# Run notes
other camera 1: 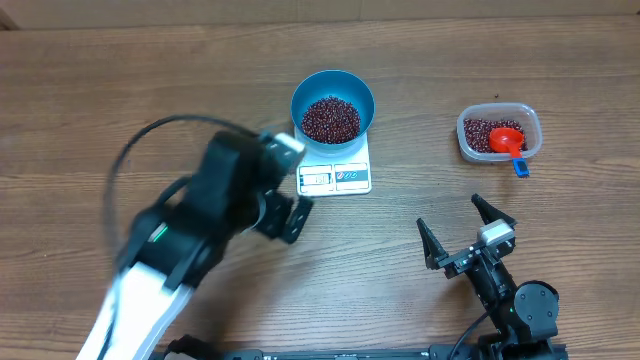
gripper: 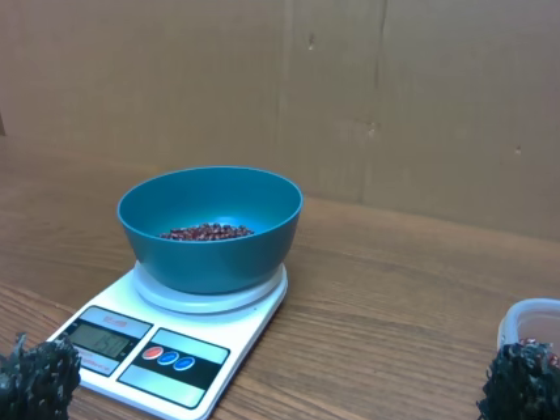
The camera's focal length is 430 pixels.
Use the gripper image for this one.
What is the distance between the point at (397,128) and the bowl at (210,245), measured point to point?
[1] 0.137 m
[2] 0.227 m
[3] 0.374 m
3
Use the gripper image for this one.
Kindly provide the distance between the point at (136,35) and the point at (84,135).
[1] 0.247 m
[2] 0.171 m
1
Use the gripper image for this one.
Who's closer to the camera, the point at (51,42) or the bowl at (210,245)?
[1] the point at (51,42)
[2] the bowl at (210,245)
2
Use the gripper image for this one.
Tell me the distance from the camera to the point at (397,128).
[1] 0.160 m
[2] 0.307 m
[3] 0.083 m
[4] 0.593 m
4
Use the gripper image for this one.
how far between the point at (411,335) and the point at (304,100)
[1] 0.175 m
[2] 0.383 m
2
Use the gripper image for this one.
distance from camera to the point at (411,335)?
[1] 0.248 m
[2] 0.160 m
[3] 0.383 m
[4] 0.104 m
3
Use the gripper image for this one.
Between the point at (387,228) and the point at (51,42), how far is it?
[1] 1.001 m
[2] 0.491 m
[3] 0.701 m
3
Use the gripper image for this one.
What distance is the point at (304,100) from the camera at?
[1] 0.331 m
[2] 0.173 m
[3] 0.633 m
3
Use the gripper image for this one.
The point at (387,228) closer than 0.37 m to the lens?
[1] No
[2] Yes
1
